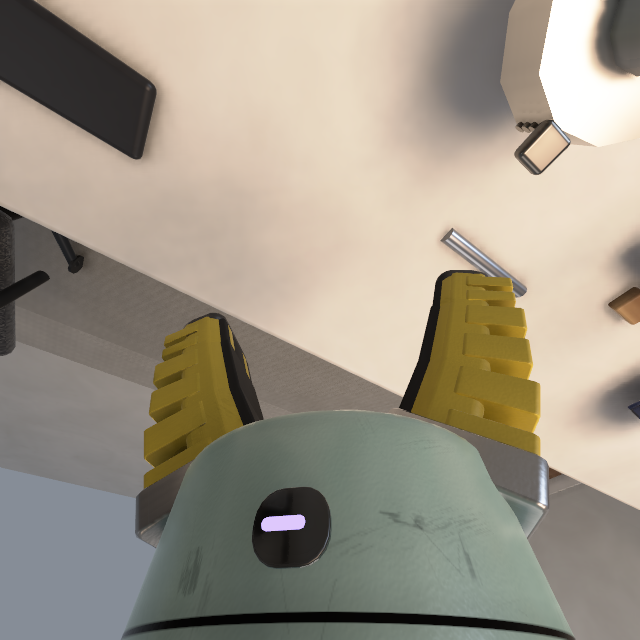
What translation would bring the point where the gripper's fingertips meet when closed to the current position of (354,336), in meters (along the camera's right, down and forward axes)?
(0.040, 0.017, 0.238)

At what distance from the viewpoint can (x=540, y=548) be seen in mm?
1998

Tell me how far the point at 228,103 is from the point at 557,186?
29.4 cm

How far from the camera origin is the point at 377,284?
1.022 ft

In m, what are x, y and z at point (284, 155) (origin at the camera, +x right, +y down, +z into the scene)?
(-0.031, -0.142, 0.238)

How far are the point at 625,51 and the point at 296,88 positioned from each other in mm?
187

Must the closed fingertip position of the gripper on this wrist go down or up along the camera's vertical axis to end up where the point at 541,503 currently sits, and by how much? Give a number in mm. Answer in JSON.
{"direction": "down", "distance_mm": 24}

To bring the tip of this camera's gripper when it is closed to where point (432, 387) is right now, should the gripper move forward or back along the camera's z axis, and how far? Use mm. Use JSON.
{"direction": "back", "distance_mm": 52}

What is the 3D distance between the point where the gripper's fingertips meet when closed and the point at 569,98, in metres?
0.169

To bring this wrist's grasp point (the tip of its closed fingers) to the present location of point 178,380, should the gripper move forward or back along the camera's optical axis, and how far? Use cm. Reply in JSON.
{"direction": "back", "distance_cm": 3.2}

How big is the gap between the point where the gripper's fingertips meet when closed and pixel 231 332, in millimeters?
43

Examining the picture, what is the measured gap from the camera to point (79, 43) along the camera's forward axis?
189mm

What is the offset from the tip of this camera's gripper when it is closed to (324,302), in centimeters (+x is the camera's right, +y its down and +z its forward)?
(0.0, -2.5, 20.8)

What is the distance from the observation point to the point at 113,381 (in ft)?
4.971

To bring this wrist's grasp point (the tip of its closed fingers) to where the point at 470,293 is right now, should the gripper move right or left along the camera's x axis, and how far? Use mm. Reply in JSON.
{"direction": "right", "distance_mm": 44}

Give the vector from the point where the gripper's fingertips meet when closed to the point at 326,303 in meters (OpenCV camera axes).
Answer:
(0.003, -0.024, 0.209)

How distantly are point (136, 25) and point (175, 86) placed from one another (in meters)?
0.037

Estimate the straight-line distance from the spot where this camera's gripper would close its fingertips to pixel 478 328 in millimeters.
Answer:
57

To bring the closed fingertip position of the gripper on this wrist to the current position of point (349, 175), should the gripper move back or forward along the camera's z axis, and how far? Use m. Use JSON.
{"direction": "forward", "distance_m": 0.128}

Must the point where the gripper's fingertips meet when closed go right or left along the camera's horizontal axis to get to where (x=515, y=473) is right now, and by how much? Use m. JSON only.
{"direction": "right", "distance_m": 0.028}
